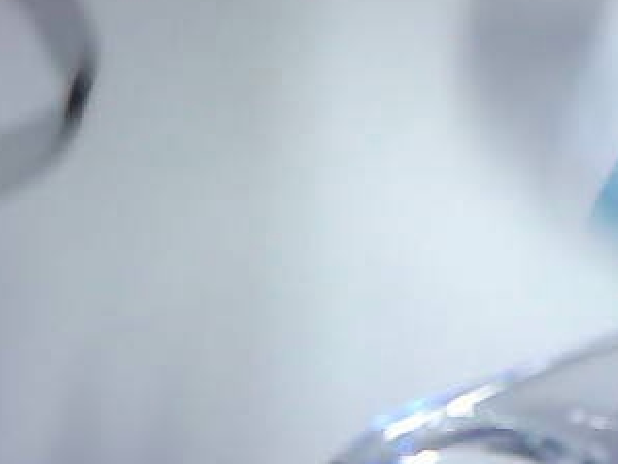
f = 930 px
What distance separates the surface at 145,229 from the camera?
Roughly 0.245 meters
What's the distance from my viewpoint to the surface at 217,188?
Roughly 0.253 meters
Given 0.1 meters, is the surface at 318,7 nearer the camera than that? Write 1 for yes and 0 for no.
0
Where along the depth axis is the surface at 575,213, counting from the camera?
Roughly 0.250 meters
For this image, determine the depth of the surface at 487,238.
Roughly 0.246 meters
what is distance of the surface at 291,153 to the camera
Roughly 0.260 meters
